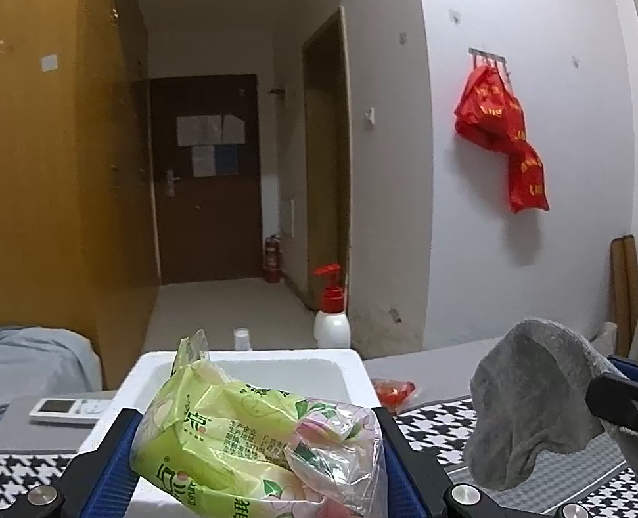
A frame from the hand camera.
- Checking: how far is the spot at pixel 518,472 from the spot at pixel 214,188 in feet? Number only.
= 12.7
- Checking: how far is the spot at pixel 250,247 from the spot at pixel 165,331 in feet? Number only.
= 5.0
- Checking: how far is the spot at pixel 219,425 from the spot at pixel 143,405 in feet? Number only.
= 0.6
- In terms of distance to the camera, which is greater: the spot at pixel 214,188 or the spot at pixel 219,425?
= spot at pixel 214,188
- how much farther is the spot at pixel 165,331 compared to the spot at pixel 143,405
(in feet) Number only.
= 7.9
- Say which is more distant from the camera: the spot at pixel 250,247 or the spot at pixel 518,472.
= spot at pixel 250,247
- How far is the spot at pixel 500,23 from where the picture was taken in feet? Number only.
= 4.7
